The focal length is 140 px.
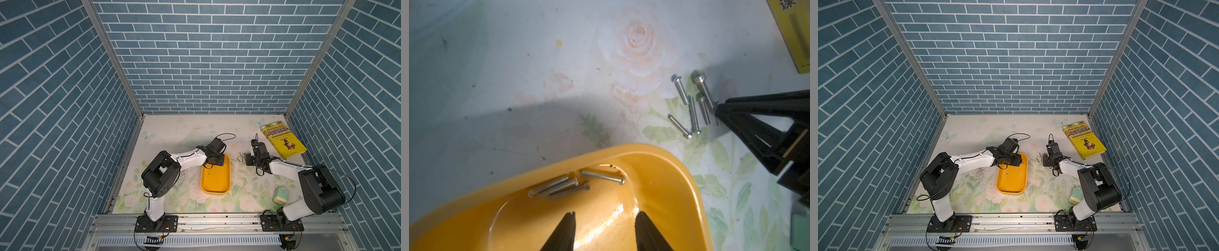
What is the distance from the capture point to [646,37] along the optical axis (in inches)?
6.17

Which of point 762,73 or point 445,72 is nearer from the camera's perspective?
point 445,72

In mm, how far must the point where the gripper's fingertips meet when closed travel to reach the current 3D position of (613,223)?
52

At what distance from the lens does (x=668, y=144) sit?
161 mm

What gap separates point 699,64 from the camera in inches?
7.07

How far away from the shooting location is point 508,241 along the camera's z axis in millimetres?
110

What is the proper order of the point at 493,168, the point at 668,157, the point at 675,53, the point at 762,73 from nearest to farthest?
the point at 668,157 < the point at 493,168 < the point at 675,53 < the point at 762,73

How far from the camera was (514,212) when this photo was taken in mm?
113

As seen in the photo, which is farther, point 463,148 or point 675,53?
point 675,53

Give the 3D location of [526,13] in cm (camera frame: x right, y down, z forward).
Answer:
(-6.7, -9.7, 12.1)

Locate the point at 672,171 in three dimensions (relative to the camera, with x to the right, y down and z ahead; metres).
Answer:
(0.047, 0.024, 0.097)

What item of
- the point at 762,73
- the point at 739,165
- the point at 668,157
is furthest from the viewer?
the point at 762,73

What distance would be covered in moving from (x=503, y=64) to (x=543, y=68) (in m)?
0.031

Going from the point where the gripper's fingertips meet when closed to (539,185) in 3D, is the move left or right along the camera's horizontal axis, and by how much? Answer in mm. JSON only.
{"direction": "left", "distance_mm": 55}

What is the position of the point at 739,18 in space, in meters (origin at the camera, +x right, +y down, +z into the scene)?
(0.195, -0.157, 0.205)

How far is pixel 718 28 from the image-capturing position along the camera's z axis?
0.628 ft

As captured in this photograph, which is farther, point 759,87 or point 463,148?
point 759,87

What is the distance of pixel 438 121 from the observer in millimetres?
102

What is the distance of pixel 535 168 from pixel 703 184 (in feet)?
0.632

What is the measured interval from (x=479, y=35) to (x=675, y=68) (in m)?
0.192

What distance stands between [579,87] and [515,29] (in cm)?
6.6

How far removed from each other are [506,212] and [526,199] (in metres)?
0.017

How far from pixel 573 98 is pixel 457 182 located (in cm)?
10.6

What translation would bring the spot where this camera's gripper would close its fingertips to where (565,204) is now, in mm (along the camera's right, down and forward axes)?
(-35, 8, 29)

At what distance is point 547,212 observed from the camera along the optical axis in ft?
0.394

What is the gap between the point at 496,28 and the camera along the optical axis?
0.374 feet

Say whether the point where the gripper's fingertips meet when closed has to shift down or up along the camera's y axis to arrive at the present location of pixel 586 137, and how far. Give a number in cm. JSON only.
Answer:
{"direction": "up", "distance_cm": 4.7}
